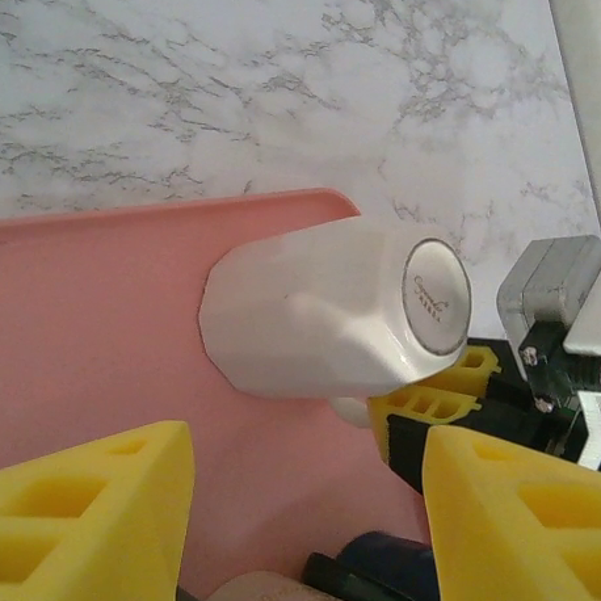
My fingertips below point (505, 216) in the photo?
yes
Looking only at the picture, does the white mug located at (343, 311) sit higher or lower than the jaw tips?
higher
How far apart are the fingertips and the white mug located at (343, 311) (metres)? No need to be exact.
0.10
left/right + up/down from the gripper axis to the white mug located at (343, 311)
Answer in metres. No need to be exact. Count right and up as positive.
(0.01, -0.03)
